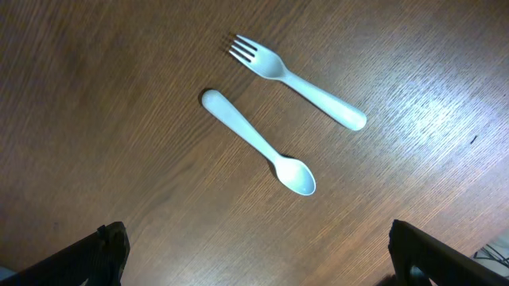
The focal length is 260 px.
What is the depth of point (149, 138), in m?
0.281
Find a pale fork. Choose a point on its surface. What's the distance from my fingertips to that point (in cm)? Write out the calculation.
Where the fingertips would meet: at (251, 236), depth ≈ 9.5 cm
Pale fork: at (253, 55), depth ≈ 25.0 cm
Forward = object depth - fingertip depth = 25.0 - 9.5 = 15.5 cm
Right of the fingertips ≈ 0.1 cm
Down from the fingertips ≈ -11.9 cm
Distance = √(forward² + right² + down²) = √(15.5² + 0.1² + (-11.9)²) = 19.5 cm
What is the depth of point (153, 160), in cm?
29.0
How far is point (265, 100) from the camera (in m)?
0.269
